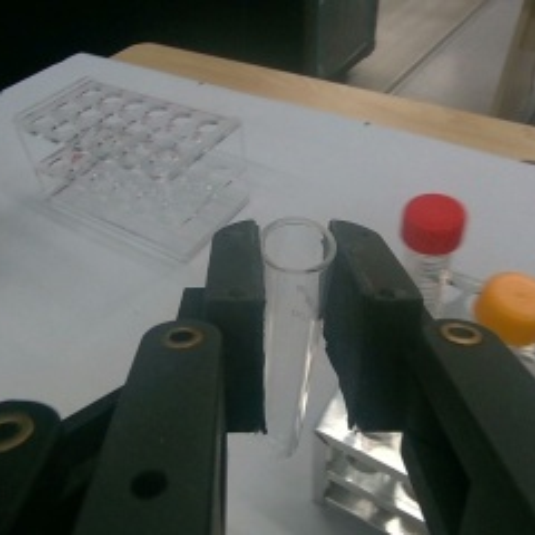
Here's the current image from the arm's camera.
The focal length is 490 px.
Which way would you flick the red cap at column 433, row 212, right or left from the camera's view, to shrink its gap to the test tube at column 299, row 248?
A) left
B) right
A) left
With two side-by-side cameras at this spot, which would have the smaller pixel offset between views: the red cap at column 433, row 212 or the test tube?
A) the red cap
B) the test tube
A) the red cap
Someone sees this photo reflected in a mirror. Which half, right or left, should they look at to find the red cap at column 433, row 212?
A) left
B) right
A) left
